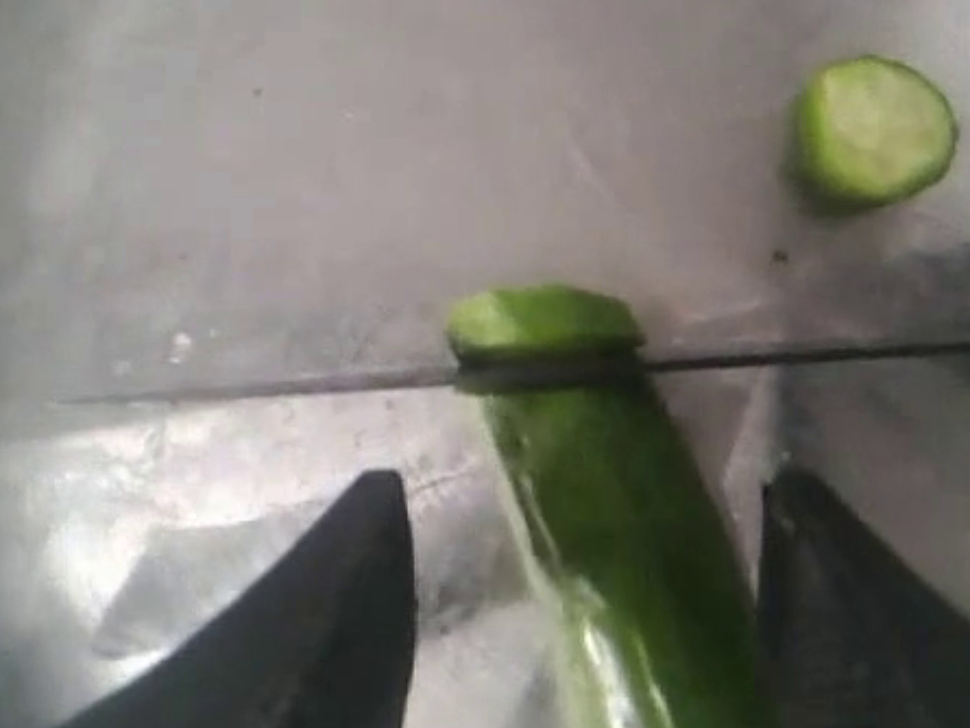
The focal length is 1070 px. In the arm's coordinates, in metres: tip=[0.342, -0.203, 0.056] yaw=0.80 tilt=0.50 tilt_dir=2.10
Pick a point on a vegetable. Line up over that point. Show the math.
Vegetable: pixel (635, 661)
Spot straight below the gripper: (590, 548)
Gap right in the picture ≈ 0.005 m
Gap up in the picture ≈ -0.011 m
Picture right, in the arm's axes = (cos(yaw), sin(yaw)) = (cos(0.80), sin(0.80)) = (0.697, 0.717)
Picture up, in the arm's axes = (-sin(yaw), cos(yaw)) = (-0.717, 0.697)
Move = gap right × picture right + gap up × picture up = 0.005 × (0.697, 0.717) + (-0.011) × (-0.717, 0.697) = (0.011, -0.004) m
New position = tip + move = (0.342, -0.203) + (0.011, -0.004) = (0.353, -0.207) m
Distance to move = √(0.011² + (-0.004)²) = 0.012 m
Lined up before the move (within 0.02 m)? 0.012 < 0.02, so yes
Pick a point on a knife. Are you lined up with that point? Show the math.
Knife: pixel (864, 352)
Spot straight below the gripper: (590, 548)
Gap right in the picture ≈ 0.046 m
Gap up in the picture ≈ 0.023 m
Picture right, in the arm's axes = (cos(yaw), sin(yaw)) = (cos(0.80), sin(0.80)) = (0.697, 0.717)
Picture up, in the arm's axes = (-sin(yaw), cos(yaw)) = (-0.717, 0.697)
Move = gap right × picture right + gap up × picture up = 0.046 × (0.697, 0.717) + 0.023 × (-0.717, 0.697) = (0.016, 0.049) m
New position = tip + move = (0.342, -0.203) + (0.016, 0.049) = (0.358, -0.154) m
Distance to move = √(0.016² + 0.049²) = 0.052 m
Lined up (within 0.02 m)? 0.052 ≥ 0.02, so no
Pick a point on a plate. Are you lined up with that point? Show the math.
Plate: pixel (212, 51)
Spot straight below the gripper: (590, 548)
Gap right in the picture ≈ -0.049 m
Gap up in the picture ≈ 0.064 m
Picture right, in the arm's axes = (cos(yaw), sin(yaw)) = (cos(0.80), sin(0.80)) = (0.697, 0.717)
Picture up, in the arm's axes = (-sin(yaw), cos(yaw)) = (-0.717, 0.697)
Move = gap right × picture right + gap up × picture up = -0.049 × (0.697, 0.717) + 0.064 × (-0.717, 0.697) = (-0.080, 0.009) m
New position = tip + move = (0.342, -0.203) + (-0.080, 0.009) = (0.262, -0.194) m
Distance to move = √((-0.080)² + 0.009²) = 0.081 m
Lined up (within 0.02 m)? 0.081 ≥ 0.02, so no
